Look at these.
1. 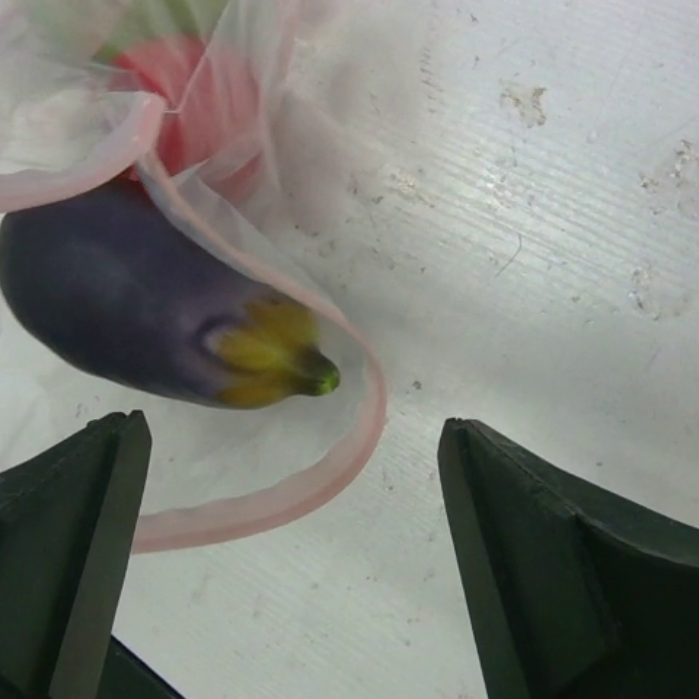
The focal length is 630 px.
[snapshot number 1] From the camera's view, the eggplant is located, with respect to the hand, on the left.
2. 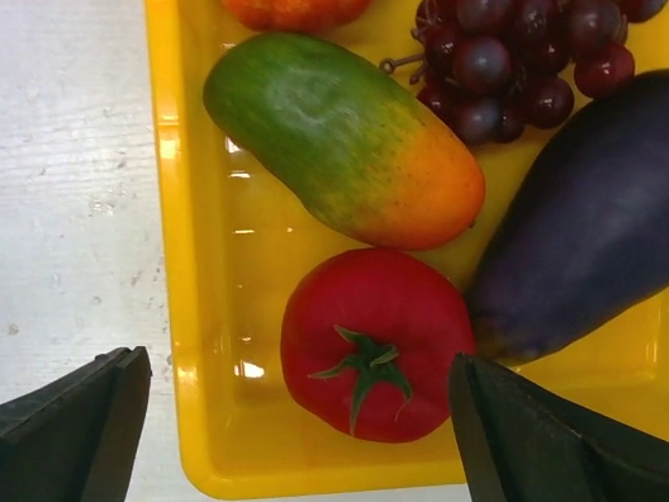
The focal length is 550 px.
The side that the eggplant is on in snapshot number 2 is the right.
